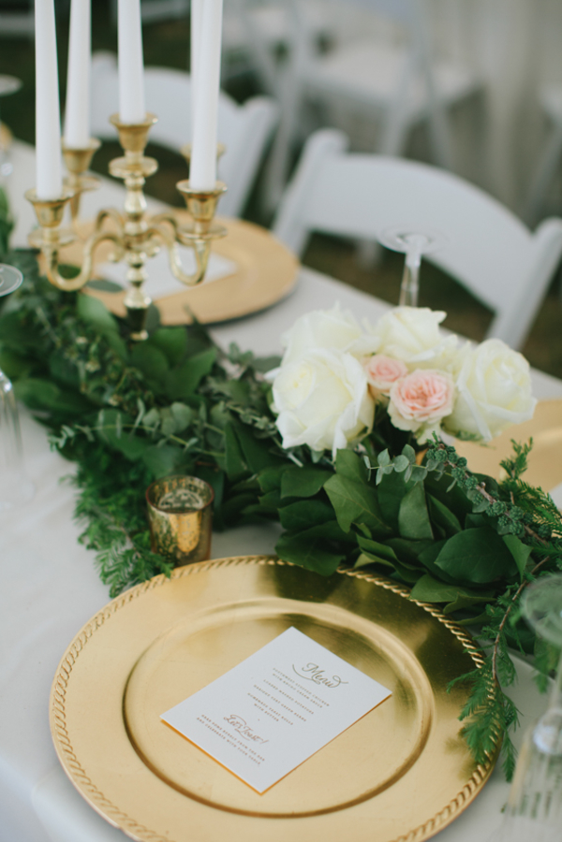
> At what distance from the camera does the gold charger plate at column 221, row 293 appear, in centimeters?
Around 156.1 centimetres.
> How far does the camera sit from the white menu card at column 275, row 708, in centimeters?
Looks like 97.7 centimetres.
> Checking: how far is the gold candelabra from my camera right now, in centimeters?
I'd estimate 124.5 centimetres.
> distance the gold mercury glass votive at column 181, row 518 and the clear glassware at column 413, row 255
[centimeters]
Close to 33.6 centimetres.
> How far back from the lens is the clear glassware at column 413, row 255, in centimeters?
The depth is 116.8 centimetres.
> I'd like the distance from the camera to the gold mercury glass votive. [centimeters]
The depth is 107.2 centimetres.
> Next: the spot at column 74, row 380 or the spot at column 81, row 595, which is closer to the camera?
The spot at column 81, row 595 sits closer.
